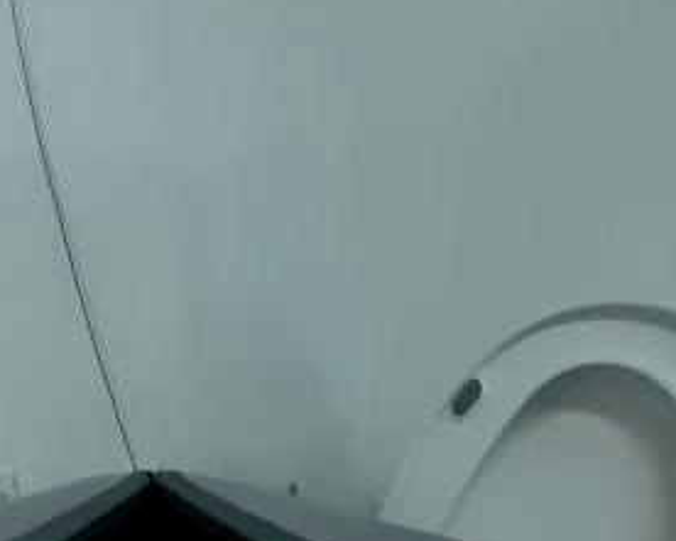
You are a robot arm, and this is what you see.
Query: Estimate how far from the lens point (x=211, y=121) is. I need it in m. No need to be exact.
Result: 0.77 meters
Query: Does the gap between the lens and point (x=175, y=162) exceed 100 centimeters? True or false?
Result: false
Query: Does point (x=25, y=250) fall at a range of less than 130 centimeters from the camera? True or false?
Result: true
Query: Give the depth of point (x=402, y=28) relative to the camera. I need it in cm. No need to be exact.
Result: 83 centimeters
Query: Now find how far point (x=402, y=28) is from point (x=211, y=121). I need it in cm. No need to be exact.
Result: 49 centimeters
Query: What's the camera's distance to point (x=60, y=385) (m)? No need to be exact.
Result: 0.57 meters
